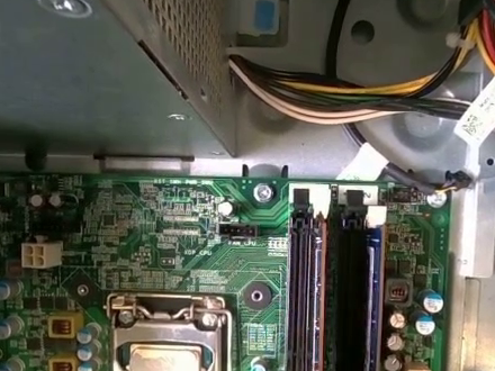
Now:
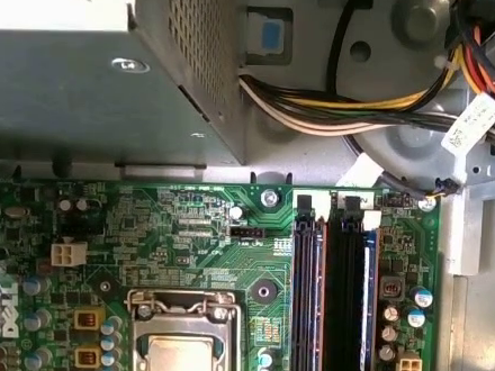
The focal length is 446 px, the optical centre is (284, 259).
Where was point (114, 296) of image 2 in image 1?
[92, 300]
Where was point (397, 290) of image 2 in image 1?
[404, 294]
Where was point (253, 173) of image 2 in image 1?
[245, 166]
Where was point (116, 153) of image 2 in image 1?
[94, 143]
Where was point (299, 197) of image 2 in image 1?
[296, 191]
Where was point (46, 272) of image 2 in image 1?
[17, 275]
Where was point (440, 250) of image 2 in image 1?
[451, 249]
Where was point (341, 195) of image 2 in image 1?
[342, 189]
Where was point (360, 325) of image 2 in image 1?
[364, 333]
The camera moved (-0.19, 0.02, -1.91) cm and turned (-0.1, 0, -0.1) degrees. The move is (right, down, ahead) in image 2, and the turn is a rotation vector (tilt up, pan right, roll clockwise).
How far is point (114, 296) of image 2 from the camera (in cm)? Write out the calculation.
Same point in image 1: (92, 300)
Lens distortion: small
Without the rotation = (92, 300) rotated by (0.1, 0, 0.1) degrees = (92, 299)
Disparity in x = 92 - 114 = -22 px
Pixels from centre = 92 - 284 = -192 px
Depth = (focal length * move right - pixels from centre * move ahead) / disparity = (446 * (-0.19) - (-192) * (-1.91)) / (-22) = (-84.74 - 366.72) / (-22) = -451.46 / (-22) = 20.5 cm
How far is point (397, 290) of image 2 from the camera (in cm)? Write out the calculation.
Same point in image 1: (404, 294)
Lens distortion: small
Without the rotation = (404, 294) rotated by (0.1, 0, 0.1) degrees = (404, 293)
Disparity in x = 404 - 397 = 7 px, too small to triangulate
Estimated depth ≈ 20.1 cm
